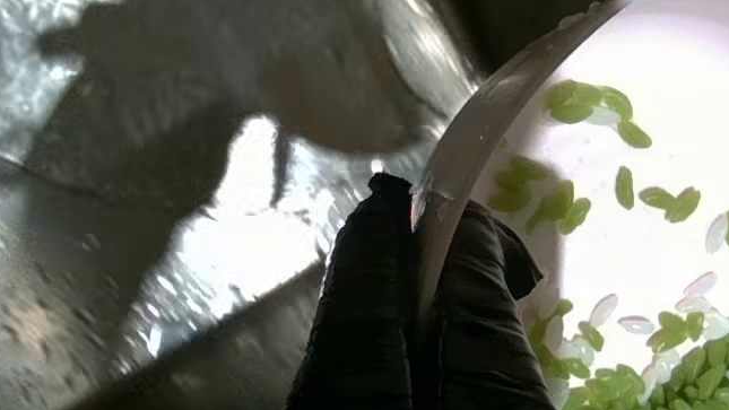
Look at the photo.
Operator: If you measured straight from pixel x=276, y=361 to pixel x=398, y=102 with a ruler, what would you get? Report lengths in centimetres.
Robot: 17.4 cm
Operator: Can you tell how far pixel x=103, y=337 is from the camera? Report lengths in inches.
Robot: 16.7 in
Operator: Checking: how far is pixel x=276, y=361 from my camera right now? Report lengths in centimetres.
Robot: 45.2 cm
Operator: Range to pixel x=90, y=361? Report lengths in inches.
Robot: 16.8 in
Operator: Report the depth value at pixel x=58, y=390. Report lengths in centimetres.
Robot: 42.5 cm
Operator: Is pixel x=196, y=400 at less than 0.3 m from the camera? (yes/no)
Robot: no
